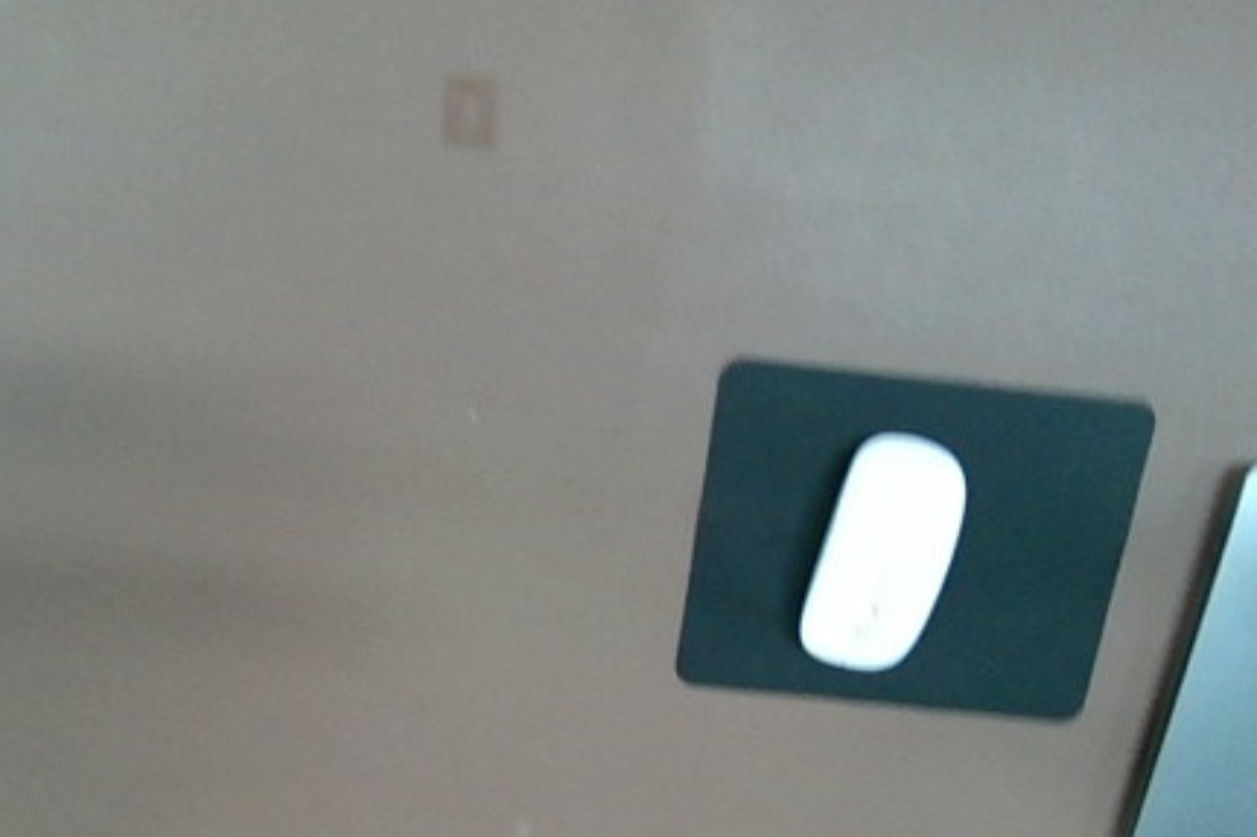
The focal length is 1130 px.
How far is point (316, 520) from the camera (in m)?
0.548
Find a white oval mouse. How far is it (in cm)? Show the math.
Position in the image: (893, 529)
Edge pixels: (847, 670), (925, 438)
Size in the image = sqrt((925 - 847)^2 + (670 - 438)^2) = 245 px
True size: about 11.6 cm
Distance = focal length * true size / size in the image = 1130 * 11.6 / 245 = 53.5 cm
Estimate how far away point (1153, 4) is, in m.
0.482
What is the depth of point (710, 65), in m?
0.492
